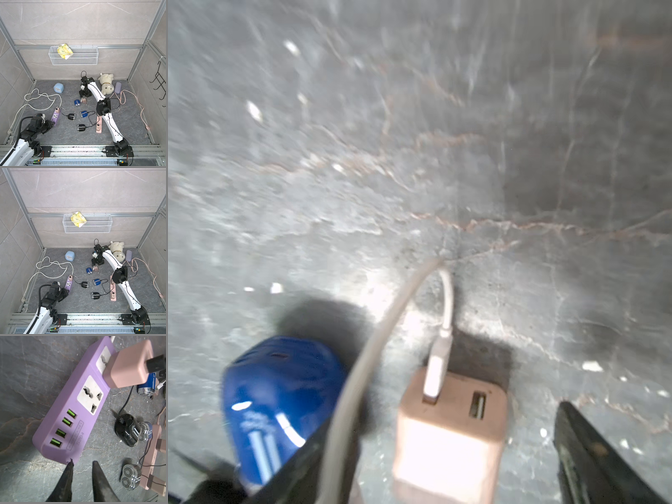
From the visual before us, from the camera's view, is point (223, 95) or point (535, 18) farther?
point (223, 95)

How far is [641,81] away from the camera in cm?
7.0

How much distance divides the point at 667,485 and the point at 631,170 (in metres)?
0.127

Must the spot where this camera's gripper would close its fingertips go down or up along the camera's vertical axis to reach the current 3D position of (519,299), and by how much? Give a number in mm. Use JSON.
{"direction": "up", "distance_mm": 34}

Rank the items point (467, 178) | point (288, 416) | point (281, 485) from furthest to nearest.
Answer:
point (288, 416) → point (467, 178) → point (281, 485)

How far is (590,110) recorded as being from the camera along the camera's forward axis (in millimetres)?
77

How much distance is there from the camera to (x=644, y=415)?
0.328 feet

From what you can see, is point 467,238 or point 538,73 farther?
point 467,238

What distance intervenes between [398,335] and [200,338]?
0.120m

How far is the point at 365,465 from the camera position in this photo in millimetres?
166

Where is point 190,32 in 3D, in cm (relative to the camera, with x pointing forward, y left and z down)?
(11.3, 8.0, -7.3)

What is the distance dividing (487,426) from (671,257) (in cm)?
8.2

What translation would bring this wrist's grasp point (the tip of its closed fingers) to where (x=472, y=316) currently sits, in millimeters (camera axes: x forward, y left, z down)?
(18, -7, -27)

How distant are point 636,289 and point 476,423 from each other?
7.1 cm

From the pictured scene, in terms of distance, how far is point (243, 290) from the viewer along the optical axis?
15.0 cm

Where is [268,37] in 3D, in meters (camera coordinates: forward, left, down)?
(0.104, 0.050, -0.068)

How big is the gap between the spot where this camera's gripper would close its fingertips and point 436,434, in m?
0.014

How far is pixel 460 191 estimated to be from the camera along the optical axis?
98 mm

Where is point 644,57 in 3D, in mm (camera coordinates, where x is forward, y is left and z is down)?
(69, -61, -49)

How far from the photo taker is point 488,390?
112mm

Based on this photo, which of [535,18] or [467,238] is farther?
[467,238]

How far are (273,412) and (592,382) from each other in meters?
0.125

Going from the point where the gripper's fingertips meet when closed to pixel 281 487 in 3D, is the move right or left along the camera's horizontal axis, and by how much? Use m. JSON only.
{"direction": "left", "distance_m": 0.047}

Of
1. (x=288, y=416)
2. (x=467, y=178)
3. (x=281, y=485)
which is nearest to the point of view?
(x=281, y=485)

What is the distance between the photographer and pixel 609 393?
4.02 inches

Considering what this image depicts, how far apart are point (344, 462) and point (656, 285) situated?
4.56 inches

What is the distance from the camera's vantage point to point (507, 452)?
129 mm
